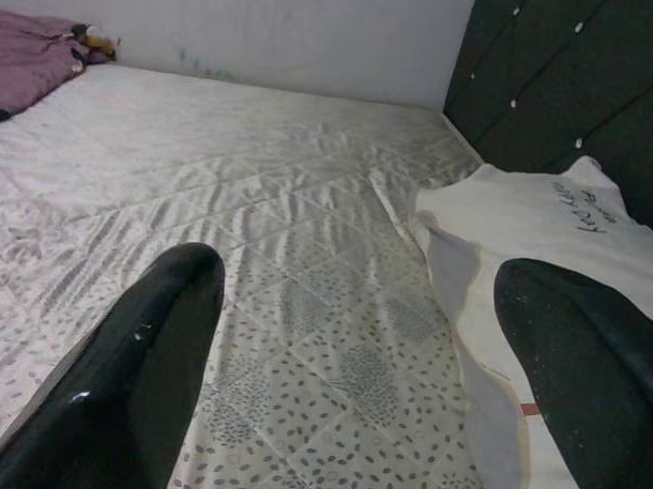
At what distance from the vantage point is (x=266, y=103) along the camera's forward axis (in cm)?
127.1

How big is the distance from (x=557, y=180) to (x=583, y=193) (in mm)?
52

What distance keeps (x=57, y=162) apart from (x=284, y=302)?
549mm

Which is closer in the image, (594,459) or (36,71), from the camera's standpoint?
(594,459)

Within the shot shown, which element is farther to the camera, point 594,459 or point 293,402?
point 293,402

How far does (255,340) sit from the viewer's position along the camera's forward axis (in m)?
0.542

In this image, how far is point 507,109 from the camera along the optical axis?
41.50 inches

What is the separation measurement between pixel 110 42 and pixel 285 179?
2.821ft

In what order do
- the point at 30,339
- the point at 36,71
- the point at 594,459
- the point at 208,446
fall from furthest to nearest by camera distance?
1. the point at 36,71
2. the point at 30,339
3. the point at 208,446
4. the point at 594,459

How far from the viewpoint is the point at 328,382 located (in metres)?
0.508

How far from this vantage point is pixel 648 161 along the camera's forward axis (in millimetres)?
664

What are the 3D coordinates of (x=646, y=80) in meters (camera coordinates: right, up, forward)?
(0.507, 0.260, 0.680)

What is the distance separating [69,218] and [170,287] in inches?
28.18

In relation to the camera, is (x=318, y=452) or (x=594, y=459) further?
(x=318, y=452)

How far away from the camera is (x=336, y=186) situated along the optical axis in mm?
918

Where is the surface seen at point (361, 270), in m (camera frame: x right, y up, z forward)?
(0.056, -0.042, 0.701)

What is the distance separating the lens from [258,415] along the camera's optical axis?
458 mm

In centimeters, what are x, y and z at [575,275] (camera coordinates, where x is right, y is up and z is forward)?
(4.9, -0.6, 8.5)

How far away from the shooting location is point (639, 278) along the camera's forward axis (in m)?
0.469

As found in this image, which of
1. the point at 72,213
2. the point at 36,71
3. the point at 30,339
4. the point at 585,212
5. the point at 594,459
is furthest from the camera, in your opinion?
the point at 36,71

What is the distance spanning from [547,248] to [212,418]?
428 millimetres

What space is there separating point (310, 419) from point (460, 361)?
0.622 feet

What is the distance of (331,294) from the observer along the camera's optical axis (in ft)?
2.091
